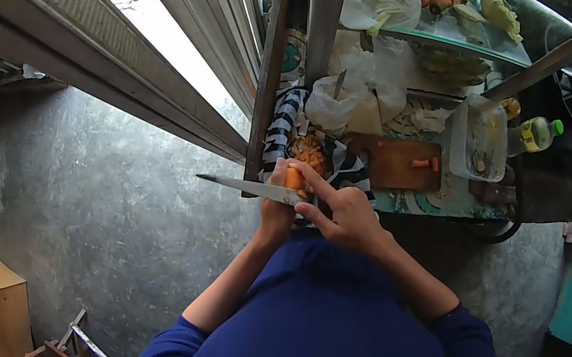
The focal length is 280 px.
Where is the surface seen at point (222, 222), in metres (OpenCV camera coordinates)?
(-0.312, 0.219, 1.359)

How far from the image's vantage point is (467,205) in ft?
1.977

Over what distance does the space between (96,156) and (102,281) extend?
0.761m

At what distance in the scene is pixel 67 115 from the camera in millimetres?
1424

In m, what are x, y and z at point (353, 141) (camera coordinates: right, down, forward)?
(0.152, -0.082, 0.624)

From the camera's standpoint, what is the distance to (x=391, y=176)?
0.601 m

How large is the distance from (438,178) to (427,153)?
6.8 cm

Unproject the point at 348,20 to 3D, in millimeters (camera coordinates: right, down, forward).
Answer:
(97, -232, 366)

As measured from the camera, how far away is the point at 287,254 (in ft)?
1.551

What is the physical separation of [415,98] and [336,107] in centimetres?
26.5

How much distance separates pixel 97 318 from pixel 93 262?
0.410 m

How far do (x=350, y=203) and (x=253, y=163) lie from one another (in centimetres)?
20.5

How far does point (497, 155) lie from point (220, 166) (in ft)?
3.849

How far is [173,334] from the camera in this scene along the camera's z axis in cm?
29.6

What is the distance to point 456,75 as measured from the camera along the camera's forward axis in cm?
51.7

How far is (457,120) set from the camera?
58.4 centimetres

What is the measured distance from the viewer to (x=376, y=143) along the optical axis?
0.602 metres

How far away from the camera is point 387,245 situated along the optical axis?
12.88 inches
